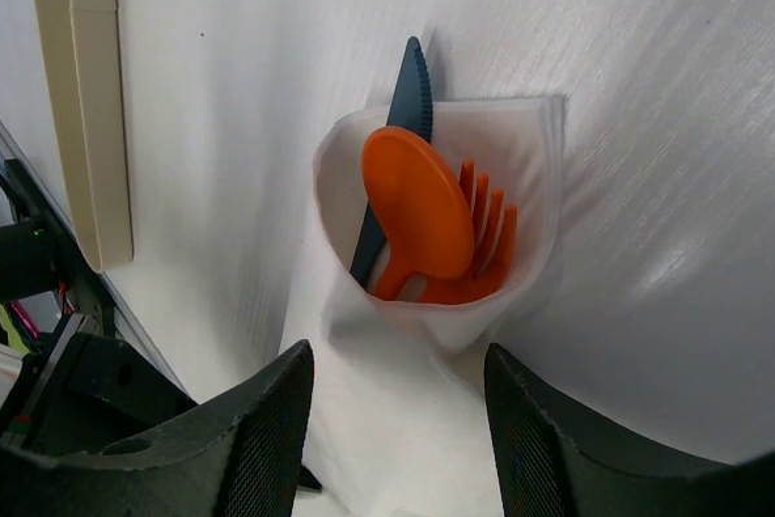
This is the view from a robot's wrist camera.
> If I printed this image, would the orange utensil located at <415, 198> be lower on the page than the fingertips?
no
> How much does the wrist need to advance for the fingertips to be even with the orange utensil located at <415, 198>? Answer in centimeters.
1.5cm
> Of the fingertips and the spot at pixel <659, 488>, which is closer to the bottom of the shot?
the spot at pixel <659, 488>
